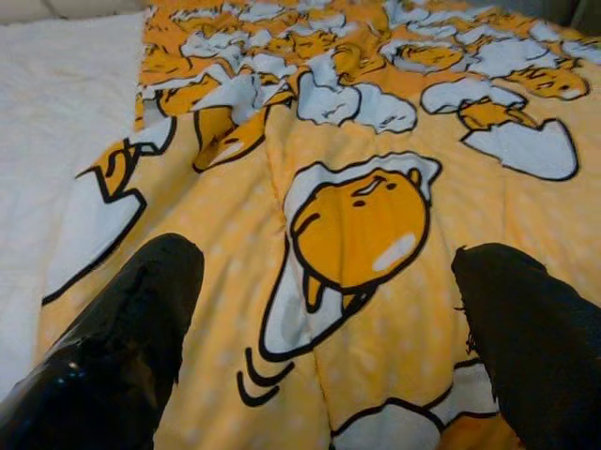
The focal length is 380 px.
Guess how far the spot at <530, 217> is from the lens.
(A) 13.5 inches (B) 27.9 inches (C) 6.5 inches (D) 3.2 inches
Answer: A
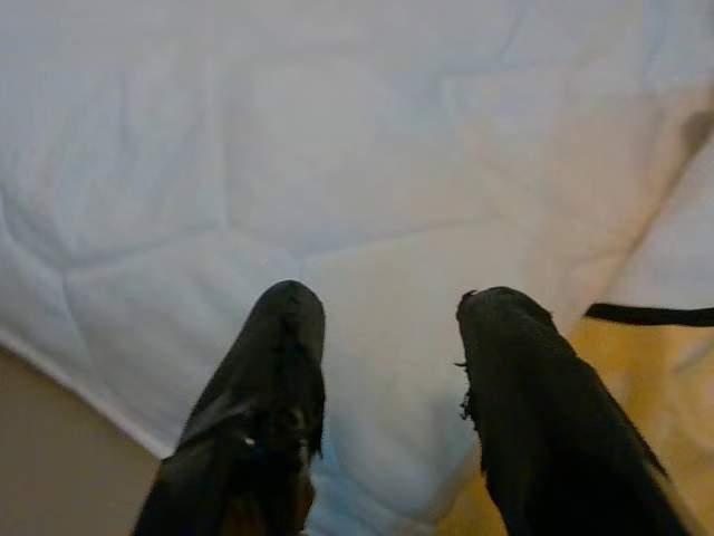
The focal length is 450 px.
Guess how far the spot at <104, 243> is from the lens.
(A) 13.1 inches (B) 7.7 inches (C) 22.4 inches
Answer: B
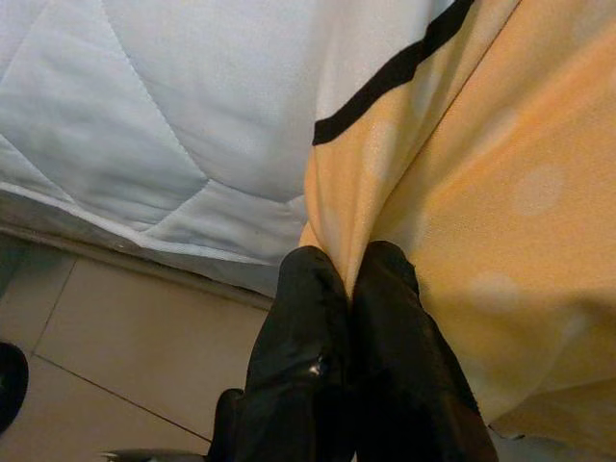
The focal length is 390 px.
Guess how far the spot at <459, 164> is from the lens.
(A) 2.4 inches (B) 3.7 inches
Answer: B
